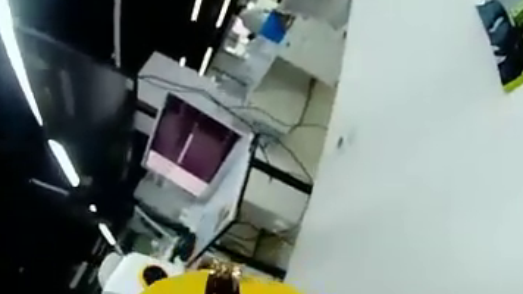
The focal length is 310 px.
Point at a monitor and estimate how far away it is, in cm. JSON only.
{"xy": [190, 149], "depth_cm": 85.1}
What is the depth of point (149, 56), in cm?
519.3
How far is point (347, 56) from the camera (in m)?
0.761
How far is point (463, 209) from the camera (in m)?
0.204
